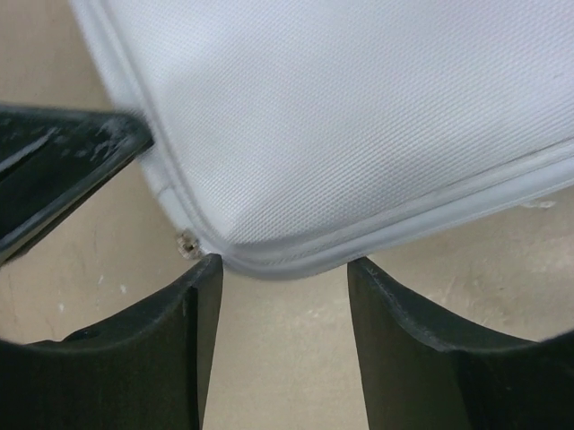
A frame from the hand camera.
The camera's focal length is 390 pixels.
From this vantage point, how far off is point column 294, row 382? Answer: 10.1 inches
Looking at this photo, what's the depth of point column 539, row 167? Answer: 4.8 inches
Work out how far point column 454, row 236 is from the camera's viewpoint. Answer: 8.1 inches
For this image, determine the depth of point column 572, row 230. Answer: 7.4 inches
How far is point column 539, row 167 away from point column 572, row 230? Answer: 3.6 inches
